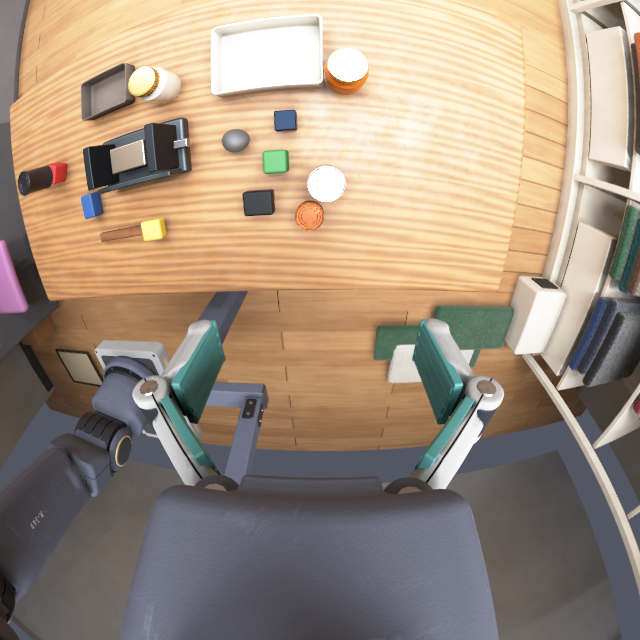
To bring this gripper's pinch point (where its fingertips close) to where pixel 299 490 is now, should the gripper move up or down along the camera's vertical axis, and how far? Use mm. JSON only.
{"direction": "down", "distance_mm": 28}

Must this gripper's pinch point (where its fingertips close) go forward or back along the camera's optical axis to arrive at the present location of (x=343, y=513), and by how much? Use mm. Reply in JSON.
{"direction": "back", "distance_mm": 90}

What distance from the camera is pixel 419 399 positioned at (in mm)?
1885

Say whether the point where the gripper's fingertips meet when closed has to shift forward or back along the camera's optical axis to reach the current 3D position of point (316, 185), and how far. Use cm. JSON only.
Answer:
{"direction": "forward", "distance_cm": 29.7}

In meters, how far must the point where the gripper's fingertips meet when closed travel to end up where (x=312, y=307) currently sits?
1.367

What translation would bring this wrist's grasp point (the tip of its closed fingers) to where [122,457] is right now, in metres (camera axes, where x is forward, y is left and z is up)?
(0.189, 0.298, -0.199)

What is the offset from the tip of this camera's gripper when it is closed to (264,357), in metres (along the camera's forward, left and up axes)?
(1.556, 0.334, -0.217)

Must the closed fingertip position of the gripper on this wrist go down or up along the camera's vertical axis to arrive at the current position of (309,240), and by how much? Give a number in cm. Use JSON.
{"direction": "up", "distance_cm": 17.6}

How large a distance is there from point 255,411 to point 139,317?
1.520m

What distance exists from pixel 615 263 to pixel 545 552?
291.1 cm

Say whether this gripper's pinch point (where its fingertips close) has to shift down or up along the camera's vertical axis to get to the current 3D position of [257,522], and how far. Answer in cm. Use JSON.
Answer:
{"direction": "down", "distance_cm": 2.9}

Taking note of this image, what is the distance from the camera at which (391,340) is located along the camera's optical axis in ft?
5.027

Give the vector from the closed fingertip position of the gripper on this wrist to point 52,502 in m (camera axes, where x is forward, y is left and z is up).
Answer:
(0.029, 0.289, -0.189)

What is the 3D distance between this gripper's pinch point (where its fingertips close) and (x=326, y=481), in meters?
0.084

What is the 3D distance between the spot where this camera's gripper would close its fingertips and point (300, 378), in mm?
1687

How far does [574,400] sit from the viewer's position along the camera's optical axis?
6.594 feet

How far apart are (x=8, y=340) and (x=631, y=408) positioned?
3.394 meters

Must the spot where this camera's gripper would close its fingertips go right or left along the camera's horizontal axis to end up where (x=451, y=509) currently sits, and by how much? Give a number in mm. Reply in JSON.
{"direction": "right", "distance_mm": 27}

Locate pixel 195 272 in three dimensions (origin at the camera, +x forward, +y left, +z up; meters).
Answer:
(0.622, 0.292, 0.112)

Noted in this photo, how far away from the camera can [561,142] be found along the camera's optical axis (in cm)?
91.5
